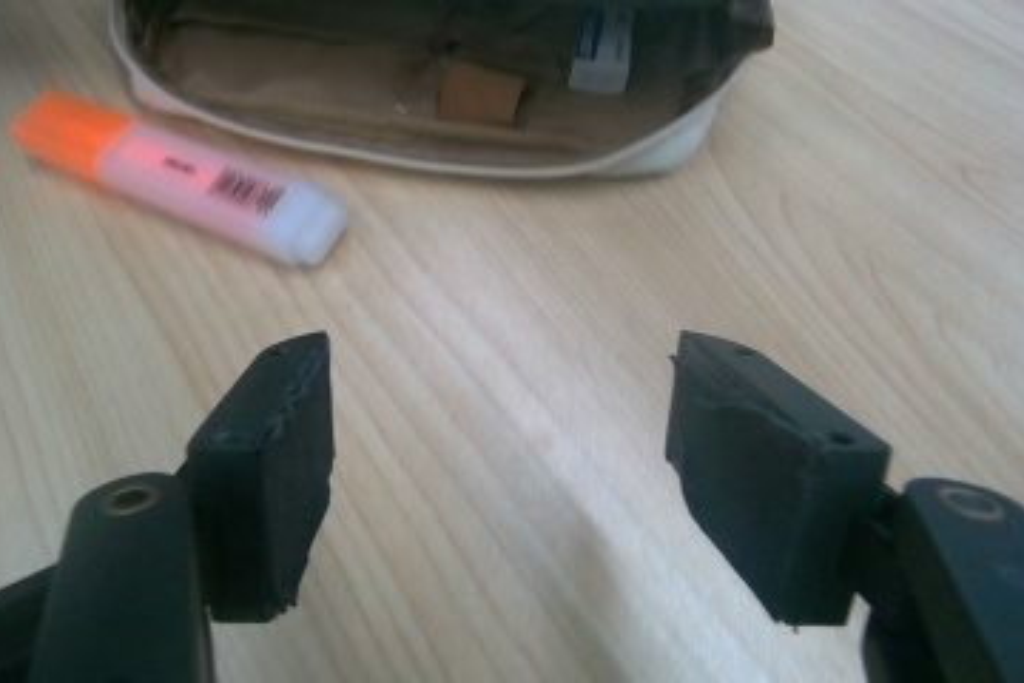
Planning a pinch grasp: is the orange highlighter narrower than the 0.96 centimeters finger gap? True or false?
false
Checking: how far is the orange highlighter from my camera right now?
19.0 centimeters
